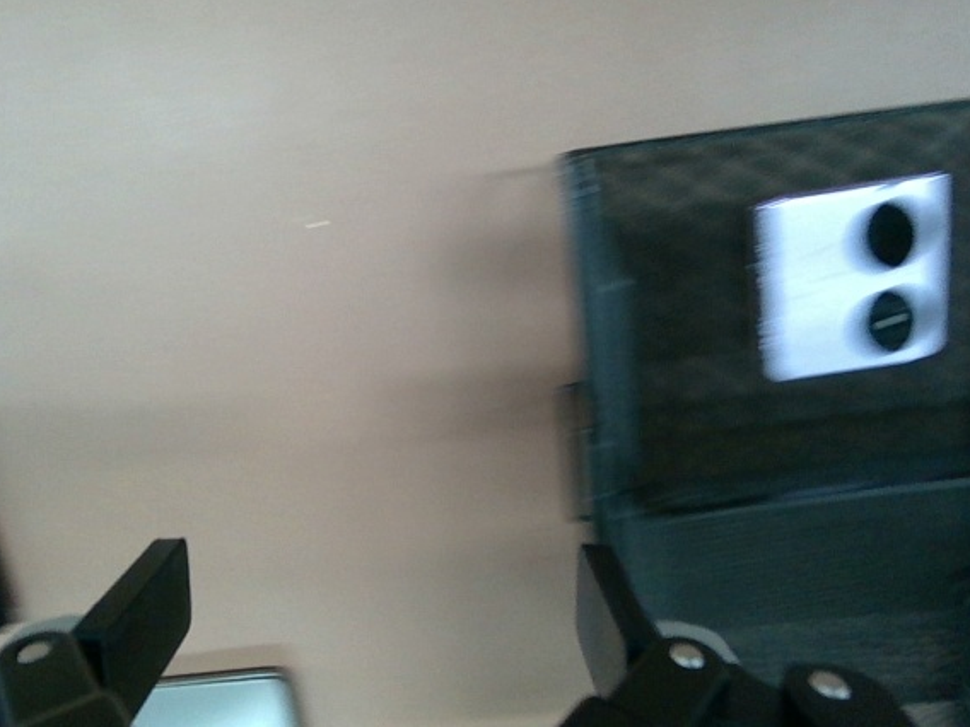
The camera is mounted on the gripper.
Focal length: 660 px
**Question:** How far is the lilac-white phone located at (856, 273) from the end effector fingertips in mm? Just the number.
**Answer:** 341

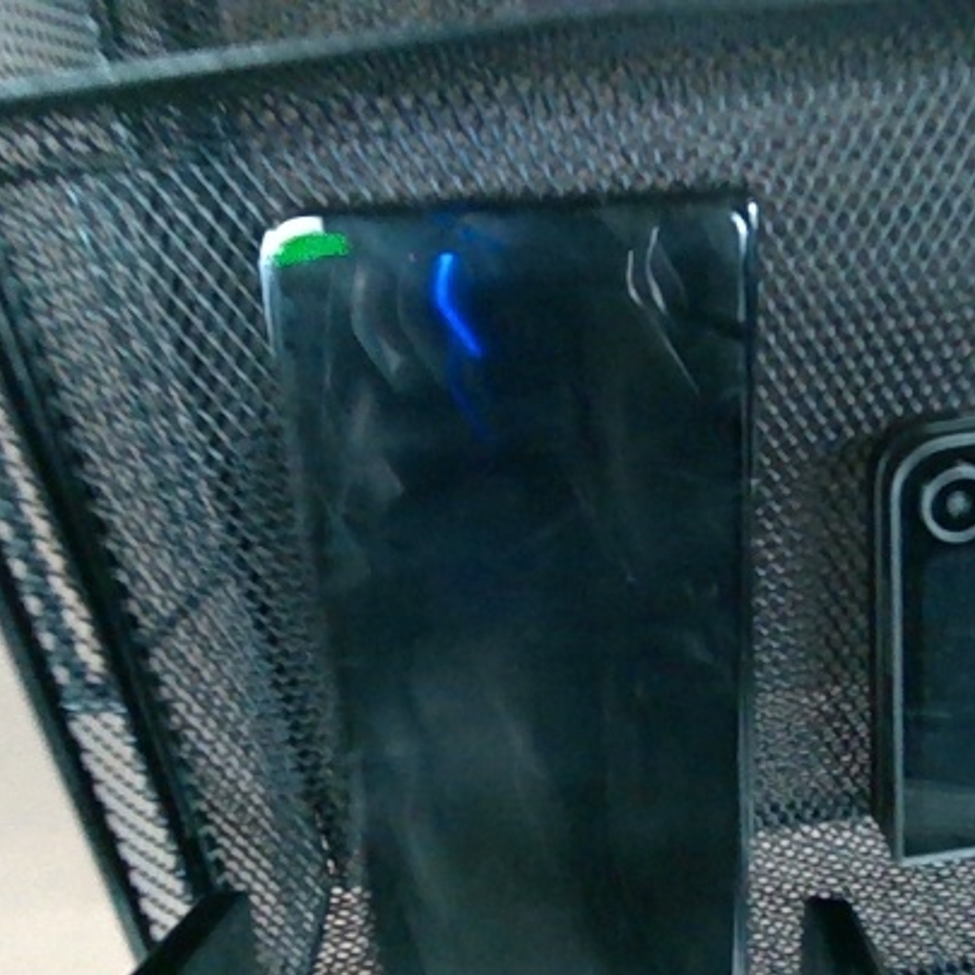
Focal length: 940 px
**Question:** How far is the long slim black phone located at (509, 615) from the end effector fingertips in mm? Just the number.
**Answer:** 54

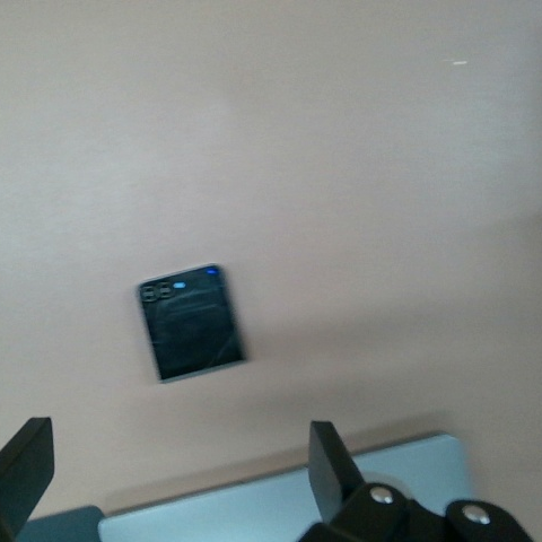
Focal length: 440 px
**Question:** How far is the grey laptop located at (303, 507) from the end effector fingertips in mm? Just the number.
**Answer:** 245

